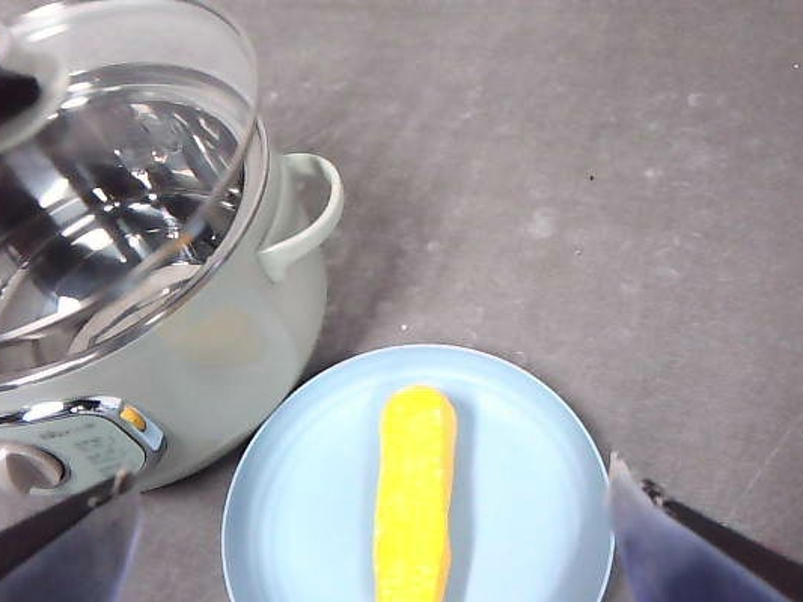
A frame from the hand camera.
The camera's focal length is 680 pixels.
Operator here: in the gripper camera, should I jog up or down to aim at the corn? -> down
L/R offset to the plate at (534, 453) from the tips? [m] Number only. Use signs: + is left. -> -0.085
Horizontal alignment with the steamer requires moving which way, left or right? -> left
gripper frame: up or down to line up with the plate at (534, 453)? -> down
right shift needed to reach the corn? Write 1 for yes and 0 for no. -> 1
